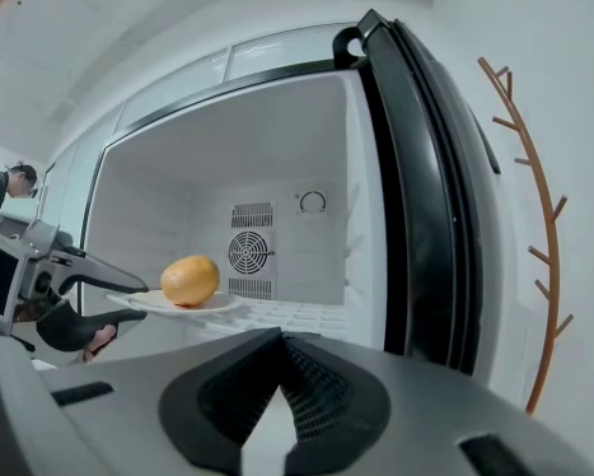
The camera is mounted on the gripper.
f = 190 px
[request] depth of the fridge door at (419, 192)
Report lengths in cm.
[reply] 8 centimetres.
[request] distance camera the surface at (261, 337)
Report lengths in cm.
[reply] 9 centimetres.
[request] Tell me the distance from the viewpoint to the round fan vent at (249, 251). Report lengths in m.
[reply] 0.34 metres.
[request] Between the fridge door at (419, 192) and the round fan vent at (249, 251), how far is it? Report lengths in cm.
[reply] 30 centimetres.
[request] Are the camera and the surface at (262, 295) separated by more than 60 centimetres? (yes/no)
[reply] No.
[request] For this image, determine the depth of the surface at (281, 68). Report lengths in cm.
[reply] 15 centimetres.
